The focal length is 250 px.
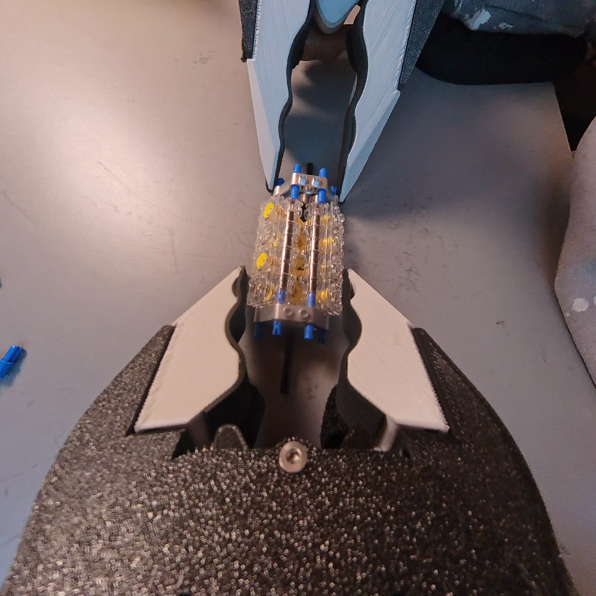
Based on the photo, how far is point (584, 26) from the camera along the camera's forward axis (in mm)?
212

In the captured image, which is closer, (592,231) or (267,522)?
(267,522)

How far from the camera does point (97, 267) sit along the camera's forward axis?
0.145 m

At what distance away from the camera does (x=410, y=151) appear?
19.6 cm

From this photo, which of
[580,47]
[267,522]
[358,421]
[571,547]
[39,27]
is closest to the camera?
[267,522]

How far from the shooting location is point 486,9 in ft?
0.643

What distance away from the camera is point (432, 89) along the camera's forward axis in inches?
8.59

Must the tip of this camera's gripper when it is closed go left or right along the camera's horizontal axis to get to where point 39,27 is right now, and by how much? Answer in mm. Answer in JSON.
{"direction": "left", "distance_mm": 192}

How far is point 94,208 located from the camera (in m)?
0.154

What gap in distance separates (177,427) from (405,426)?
5.6 centimetres

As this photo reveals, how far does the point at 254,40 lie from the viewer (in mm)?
127

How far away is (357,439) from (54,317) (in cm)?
16.6

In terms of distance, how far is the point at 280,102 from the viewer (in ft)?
0.454

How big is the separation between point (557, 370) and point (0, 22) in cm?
45.7

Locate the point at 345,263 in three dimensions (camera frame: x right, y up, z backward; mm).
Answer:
(32, 23, -165)

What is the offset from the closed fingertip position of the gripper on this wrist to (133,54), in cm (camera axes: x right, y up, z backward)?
(-12.5, 17.0, -3.7)

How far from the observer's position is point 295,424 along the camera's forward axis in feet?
0.443

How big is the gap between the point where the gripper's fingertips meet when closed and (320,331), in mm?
37

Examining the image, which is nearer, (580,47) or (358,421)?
(358,421)

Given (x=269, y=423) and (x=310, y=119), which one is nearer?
(x=269, y=423)

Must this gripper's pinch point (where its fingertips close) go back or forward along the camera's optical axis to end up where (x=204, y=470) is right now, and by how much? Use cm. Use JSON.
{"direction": "back", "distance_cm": 10.3}

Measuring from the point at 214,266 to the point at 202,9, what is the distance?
0.233 meters

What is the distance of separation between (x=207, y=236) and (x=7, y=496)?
155 mm

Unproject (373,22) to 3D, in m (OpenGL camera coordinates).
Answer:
(0.037, 0.136, -0.123)

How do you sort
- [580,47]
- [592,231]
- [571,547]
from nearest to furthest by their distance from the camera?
1. [571,547]
2. [592,231]
3. [580,47]

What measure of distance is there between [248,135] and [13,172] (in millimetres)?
148

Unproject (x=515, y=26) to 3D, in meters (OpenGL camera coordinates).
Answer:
(0.180, 0.225, -0.207)
